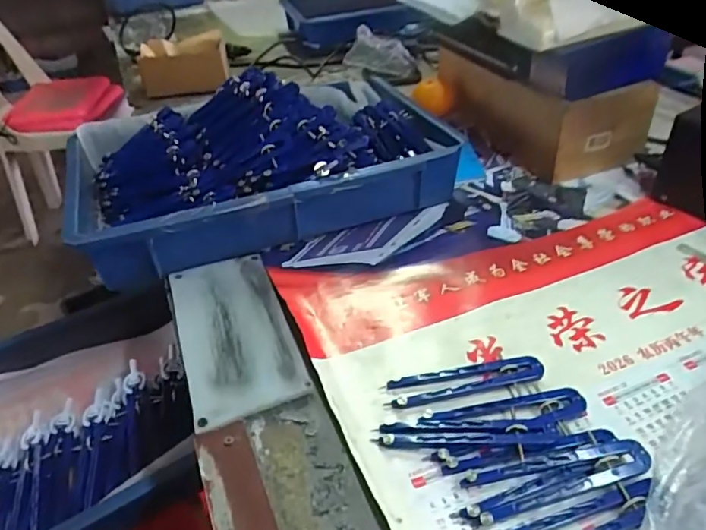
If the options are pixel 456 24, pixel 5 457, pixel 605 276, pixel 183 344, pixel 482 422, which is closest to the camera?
pixel 482 422

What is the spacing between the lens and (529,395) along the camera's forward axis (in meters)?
0.40

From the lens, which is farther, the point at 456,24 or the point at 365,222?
the point at 456,24

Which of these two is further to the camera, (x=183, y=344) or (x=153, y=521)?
(x=153, y=521)

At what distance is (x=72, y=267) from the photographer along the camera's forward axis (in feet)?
5.42

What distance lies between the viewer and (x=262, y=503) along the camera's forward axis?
35.3cm

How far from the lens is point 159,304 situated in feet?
2.25

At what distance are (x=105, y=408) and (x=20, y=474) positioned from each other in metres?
0.10

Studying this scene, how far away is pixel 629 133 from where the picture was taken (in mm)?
642

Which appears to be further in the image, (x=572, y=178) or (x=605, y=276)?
(x=572, y=178)

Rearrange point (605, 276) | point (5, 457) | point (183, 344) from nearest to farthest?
point (183, 344) < point (605, 276) < point (5, 457)

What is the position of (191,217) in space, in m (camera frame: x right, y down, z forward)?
(-0.155, -0.046, 0.508)

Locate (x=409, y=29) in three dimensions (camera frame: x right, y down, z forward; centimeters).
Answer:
(11.2, -46.6, 104.5)

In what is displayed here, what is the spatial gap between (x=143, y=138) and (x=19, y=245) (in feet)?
4.77

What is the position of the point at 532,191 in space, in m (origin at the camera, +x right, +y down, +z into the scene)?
(0.218, -0.089, 0.642)

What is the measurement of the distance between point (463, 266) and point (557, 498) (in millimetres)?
246

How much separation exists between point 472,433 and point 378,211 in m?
0.29

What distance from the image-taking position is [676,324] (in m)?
0.46

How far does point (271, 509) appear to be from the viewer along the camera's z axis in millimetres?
346

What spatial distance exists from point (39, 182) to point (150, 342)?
173.8 centimetres

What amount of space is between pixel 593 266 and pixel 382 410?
0.28m

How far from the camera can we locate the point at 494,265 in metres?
0.53

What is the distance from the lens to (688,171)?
573mm
